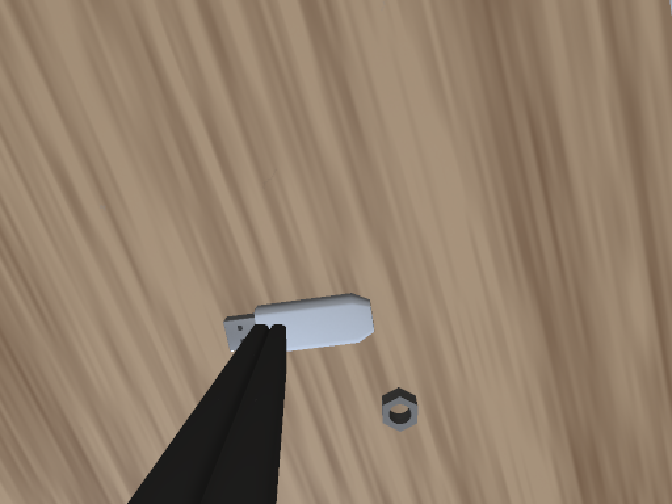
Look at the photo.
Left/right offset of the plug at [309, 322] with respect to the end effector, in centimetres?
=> 1.0 cm to the right
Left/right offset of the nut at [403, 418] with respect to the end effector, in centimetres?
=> 4.5 cm to the right
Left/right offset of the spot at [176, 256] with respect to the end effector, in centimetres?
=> 3.8 cm to the left
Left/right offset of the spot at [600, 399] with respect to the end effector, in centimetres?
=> 11.8 cm to the right
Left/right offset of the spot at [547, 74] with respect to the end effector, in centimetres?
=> 8.6 cm to the right
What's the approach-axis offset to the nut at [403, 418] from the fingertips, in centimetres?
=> 2.4 cm
